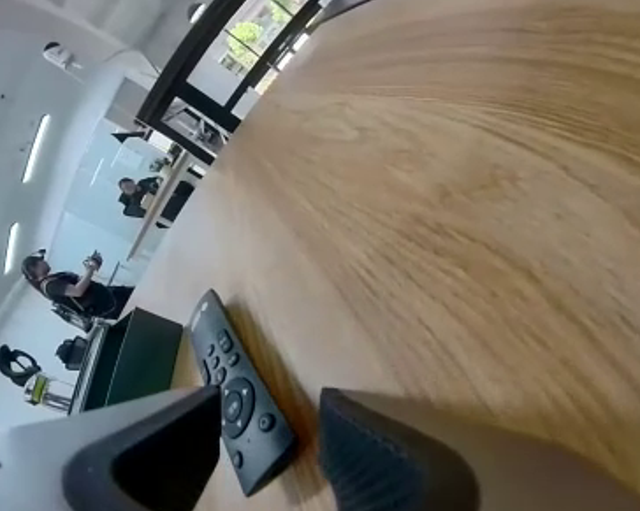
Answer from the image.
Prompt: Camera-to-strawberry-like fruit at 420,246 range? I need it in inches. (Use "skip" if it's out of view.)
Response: skip

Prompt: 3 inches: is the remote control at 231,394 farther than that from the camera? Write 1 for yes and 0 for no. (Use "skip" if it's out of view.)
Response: 1

